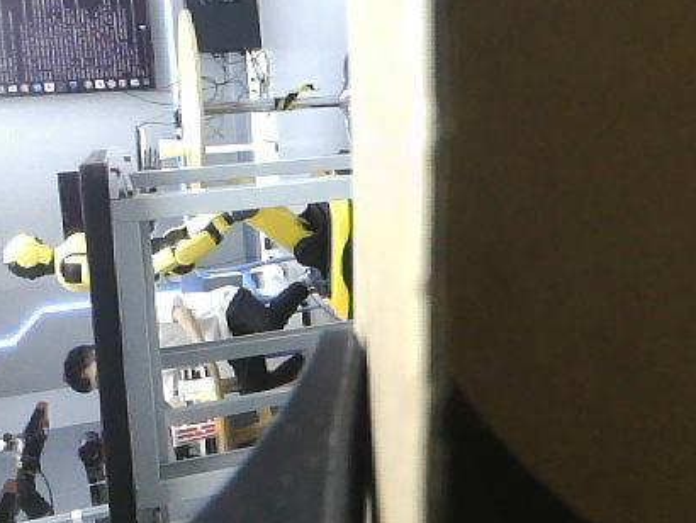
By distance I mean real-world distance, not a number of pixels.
* **est. distance point x=252, y=379 to point x=140, y=466:** 1.69 meters.
* **point x=323, y=452 range from camera:** 0.09 meters.
* **estimated depth of point x=335, y=265:** 2.87 meters.
* **far object point x=313, y=371 vs point x=114, y=241:** Point x=114, y=241.
* **point x=140, y=466 or point x=301, y=243 in front:** Point x=140, y=466.
* **point x=252, y=379 distance from lens:** 3.21 meters.
* **point x=301, y=243–point x=114, y=241 distance:** 1.67 meters.
* **distance from point x=335, y=265 to point x=313, y=371:** 2.77 meters.
